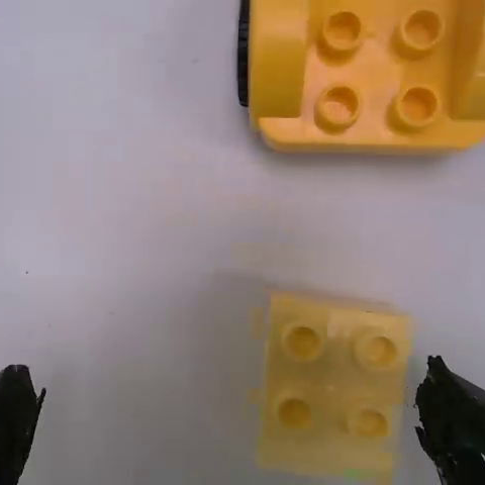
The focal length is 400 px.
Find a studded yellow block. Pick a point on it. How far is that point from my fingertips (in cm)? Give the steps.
Where the fingertips would meet: at (224, 389), depth ~ 9.5 cm
Studded yellow block: at (332, 388), depth ~ 8.9 cm
Ahead = object depth - fingertip depth = 8.9 - 9.5 = -0.6 cm
Right of the fingertips ~ 2.4 cm
Down from the fingertips ~ -0.2 cm
Straight-line distance = sqrt(ahead**2 + right**2 + down**2) = sqrt((-0.6)**2 + 2.4**2 + (-0.2)**2) = 2.5 cm
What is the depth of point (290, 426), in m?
0.09
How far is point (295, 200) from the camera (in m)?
0.11
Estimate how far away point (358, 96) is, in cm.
8.4
